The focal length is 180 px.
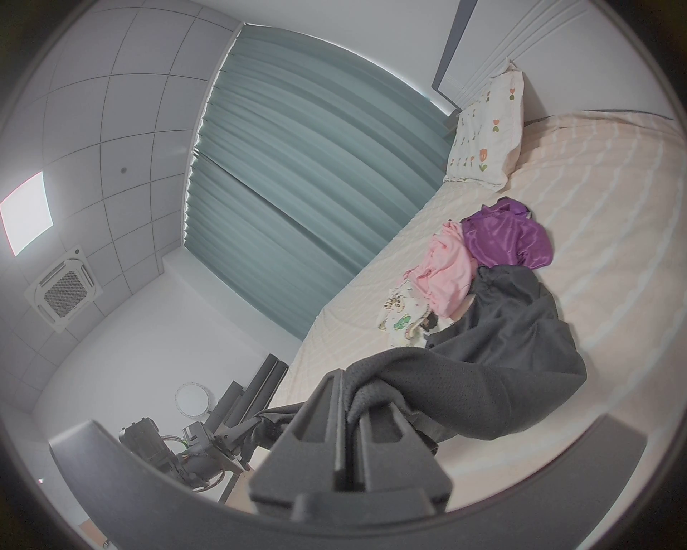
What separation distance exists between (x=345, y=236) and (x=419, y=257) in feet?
3.865

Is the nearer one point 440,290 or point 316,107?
point 440,290

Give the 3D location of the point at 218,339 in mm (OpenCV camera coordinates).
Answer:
(-1940, 999, 2480)

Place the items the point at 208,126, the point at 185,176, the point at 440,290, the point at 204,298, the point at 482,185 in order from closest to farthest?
the point at 440,290 → the point at 482,185 → the point at 208,126 → the point at 185,176 → the point at 204,298

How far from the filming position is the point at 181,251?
8.453 feet

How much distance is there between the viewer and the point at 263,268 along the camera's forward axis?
2.354 m

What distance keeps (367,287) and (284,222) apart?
1.293m

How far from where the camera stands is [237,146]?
1552 millimetres

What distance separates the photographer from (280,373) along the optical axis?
8.233 ft

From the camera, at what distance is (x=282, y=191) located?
171.6 centimetres

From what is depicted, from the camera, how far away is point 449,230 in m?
0.422

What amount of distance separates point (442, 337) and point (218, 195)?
8.586 feet

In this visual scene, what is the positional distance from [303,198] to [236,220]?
0.996m

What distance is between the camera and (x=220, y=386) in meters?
2.115

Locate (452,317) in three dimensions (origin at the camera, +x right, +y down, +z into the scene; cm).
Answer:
(22.6, 8.7, 34.3)

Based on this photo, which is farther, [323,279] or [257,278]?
[257,278]

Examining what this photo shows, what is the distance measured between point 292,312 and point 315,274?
878 millimetres

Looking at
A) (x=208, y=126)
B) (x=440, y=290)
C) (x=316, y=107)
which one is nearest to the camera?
(x=440, y=290)

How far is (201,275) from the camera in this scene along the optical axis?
2.606 metres

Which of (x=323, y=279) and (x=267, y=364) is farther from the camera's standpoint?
(x=267, y=364)

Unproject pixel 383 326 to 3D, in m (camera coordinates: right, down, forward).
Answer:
(0.125, 0.156, 0.558)

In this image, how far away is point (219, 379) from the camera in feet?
7.091

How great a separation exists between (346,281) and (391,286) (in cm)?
128.8
